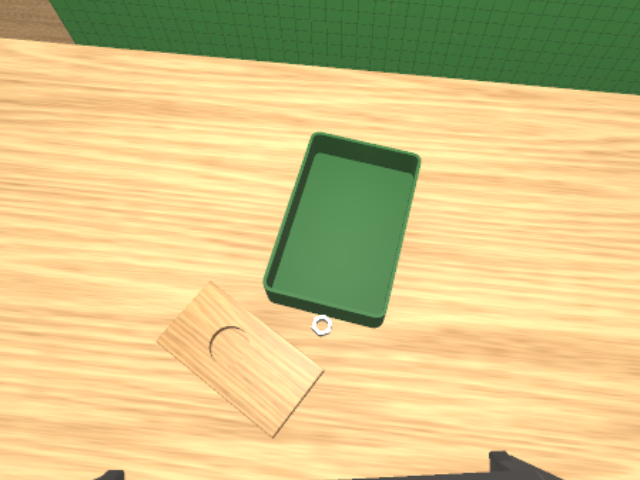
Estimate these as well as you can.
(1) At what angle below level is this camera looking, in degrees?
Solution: 67
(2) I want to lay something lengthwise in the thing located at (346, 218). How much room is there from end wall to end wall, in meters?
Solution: 0.125
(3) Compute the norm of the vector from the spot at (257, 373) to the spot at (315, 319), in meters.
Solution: 0.053
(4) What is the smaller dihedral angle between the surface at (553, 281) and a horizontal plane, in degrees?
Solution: 0
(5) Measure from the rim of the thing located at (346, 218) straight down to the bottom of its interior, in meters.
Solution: 0.026
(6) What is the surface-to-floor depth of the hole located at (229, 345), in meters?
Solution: 0.007
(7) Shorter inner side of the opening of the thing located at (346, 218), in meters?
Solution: 0.081
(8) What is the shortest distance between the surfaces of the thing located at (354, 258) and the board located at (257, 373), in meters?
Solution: 0.016
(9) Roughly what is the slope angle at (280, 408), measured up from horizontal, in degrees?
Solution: 0
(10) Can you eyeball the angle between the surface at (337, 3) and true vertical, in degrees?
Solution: 0
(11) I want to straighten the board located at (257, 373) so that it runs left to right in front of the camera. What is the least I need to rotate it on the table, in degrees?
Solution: 38
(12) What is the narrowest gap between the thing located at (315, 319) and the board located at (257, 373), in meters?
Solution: 0.016
